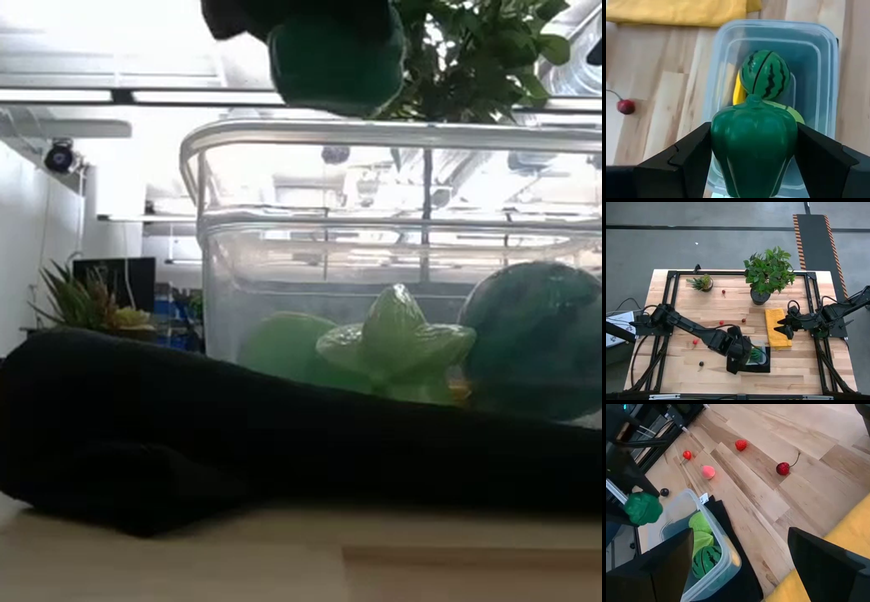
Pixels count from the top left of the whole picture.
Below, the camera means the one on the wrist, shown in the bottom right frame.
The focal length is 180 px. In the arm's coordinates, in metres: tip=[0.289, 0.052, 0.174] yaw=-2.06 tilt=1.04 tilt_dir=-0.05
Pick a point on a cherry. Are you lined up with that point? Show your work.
Cherry: pixel (783, 468)
Spot straight below the gripper: (816, 576)
Offset right in the image ≈ -0.007 m
Offset up in the image ≈ 0.177 m
Image right, in the arm's axes = (cos(yaw), sin(yaw)) = (cos(-2.06), sin(-2.06)) = (-0.470, -0.883)
Image up, in the arm's axes = (-sin(yaw), cos(yaw)) = (0.883, -0.470)
Move = offset right × image right + offset up × image up = -0.007 × (-0.470, -0.883) + 0.177 × (0.883, -0.470) = (0.160, -0.077) m
New position = tip + move = (0.289, 0.052) + (0.160, -0.077) = (0.449, -0.025) m
Distance to move = √(0.160² + (-0.077)²) = 0.178 m
Lined up (within 0.02 m)? 0.178 ≥ 0.02, so no
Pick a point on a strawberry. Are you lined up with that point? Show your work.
Strawberry: pixel (740, 444)
Spot straight below the gripper: (816, 576)
Offset right in the image ≈ -0.086 m
Offset up in the image ≈ 0.284 m
Image right, in the arm's axes = (cos(yaw), sin(yaw)) = (cos(-2.06), sin(-2.06)) = (-0.470, -0.883)
Image up, in the arm's axes = (-sin(yaw), cos(yaw)) = (0.883, -0.470)
Move = offset right × image right + offset up × image up = -0.086 × (-0.470, -0.883) + 0.284 × (0.883, -0.470) = (0.291, -0.058) m
New position = tip + move = (0.289, 0.052) + (0.291, -0.058) = (0.580, -0.006) m
Distance to move = √(0.291² + (-0.058)²) = 0.297 m
Lined up (within 0.02 m)? 0.297 ≥ 0.02, so no
